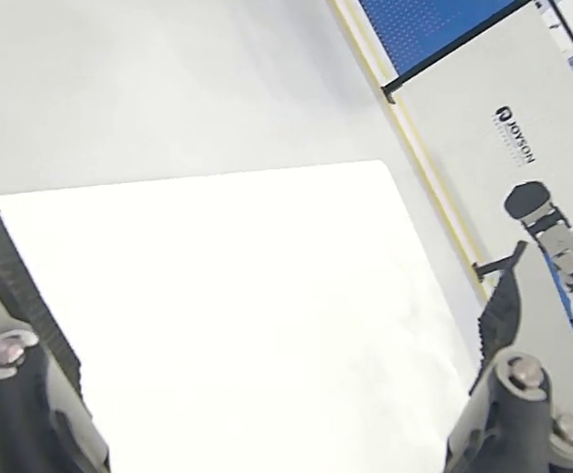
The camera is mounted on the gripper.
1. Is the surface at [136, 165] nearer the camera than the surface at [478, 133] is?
yep
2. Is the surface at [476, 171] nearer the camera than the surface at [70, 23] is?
nope
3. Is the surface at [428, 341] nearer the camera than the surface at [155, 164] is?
yep
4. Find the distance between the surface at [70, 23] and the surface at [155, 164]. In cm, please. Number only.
46
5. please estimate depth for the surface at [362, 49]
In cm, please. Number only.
340
